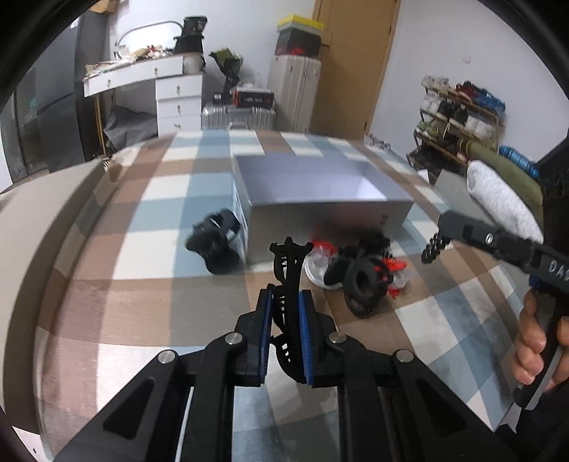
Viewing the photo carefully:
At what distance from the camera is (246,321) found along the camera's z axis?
0.095 meters

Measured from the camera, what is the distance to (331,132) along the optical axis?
2.084 m

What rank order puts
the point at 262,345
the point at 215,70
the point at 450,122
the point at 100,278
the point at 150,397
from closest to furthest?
1. the point at 150,397
2. the point at 262,345
3. the point at 100,278
4. the point at 450,122
5. the point at 215,70

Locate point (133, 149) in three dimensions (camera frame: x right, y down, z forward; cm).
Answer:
(-30.4, -18.7, 33.3)

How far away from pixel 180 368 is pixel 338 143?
582 mm

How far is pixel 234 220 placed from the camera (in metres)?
0.177

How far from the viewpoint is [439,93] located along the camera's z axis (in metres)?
0.968

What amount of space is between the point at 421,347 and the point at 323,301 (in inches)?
4.07

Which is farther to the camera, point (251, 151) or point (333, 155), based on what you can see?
point (333, 155)

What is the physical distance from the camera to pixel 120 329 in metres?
0.124

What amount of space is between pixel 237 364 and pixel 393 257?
0.221 metres

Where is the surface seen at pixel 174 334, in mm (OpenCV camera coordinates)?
(-80, 67, 135)

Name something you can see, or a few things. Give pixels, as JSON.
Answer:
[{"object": "black lattice hairpiece", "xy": [289, 270]}]

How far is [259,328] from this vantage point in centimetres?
8.7

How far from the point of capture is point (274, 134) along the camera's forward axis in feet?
1.613

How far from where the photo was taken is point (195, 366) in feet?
0.215

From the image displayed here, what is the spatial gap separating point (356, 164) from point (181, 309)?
0.262 metres

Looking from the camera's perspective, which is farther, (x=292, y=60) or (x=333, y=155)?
(x=292, y=60)
